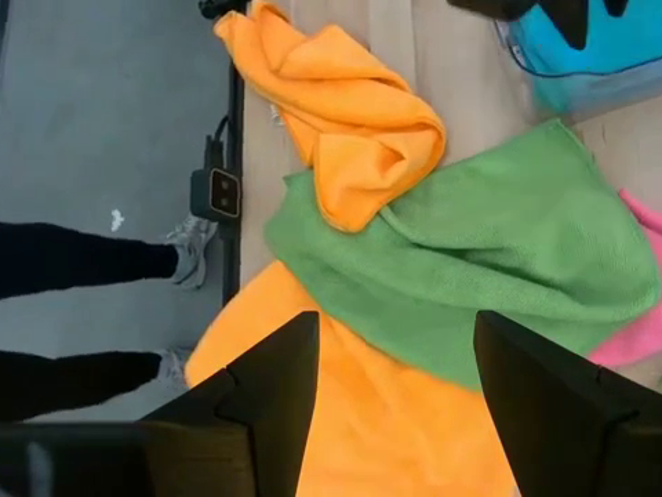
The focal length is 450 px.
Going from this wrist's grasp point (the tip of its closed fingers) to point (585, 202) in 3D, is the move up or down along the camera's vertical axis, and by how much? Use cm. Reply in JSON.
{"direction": "up", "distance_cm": 5.4}

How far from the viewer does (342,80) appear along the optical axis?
0.438 metres

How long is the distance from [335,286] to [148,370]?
1125 millimetres

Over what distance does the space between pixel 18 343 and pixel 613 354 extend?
2027 millimetres

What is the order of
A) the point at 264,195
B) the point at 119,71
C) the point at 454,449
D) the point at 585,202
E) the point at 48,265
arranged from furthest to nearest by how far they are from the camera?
the point at 119,71 → the point at 48,265 → the point at 264,195 → the point at 454,449 → the point at 585,202

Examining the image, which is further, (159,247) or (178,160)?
(178,160)

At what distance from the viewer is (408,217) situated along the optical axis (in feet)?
1.311

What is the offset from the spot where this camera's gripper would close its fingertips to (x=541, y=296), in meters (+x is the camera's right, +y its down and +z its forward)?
(0.141, 0.017, 0.216)

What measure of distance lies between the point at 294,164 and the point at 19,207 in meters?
1.884

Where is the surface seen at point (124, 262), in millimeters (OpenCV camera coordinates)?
(-532, 38, 1189)

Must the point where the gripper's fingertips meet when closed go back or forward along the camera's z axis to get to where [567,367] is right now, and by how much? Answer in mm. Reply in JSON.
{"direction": "back", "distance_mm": 36}

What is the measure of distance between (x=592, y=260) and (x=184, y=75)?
5.528 ft

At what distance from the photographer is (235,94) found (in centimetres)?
51.8

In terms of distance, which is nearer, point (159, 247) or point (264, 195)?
point (264, 195)

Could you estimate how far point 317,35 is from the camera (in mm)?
449

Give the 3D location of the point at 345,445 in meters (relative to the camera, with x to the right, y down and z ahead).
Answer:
(0.014, 0.176, 0.396)

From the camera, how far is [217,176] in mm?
451

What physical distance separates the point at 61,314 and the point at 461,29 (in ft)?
5.772

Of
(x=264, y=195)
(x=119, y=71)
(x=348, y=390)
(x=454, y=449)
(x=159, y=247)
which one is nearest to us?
(x=454, y=449)

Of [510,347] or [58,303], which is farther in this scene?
[58,303]

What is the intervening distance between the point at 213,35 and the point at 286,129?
140.5 cm

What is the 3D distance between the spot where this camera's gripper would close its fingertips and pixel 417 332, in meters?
0.284

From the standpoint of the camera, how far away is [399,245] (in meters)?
0.391

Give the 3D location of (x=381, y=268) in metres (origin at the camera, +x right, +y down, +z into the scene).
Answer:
(0.044, 0.017, 0.381)

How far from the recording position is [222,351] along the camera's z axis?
1.497 ft

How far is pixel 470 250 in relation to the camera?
361mm

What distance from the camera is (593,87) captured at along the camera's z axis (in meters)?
0.334
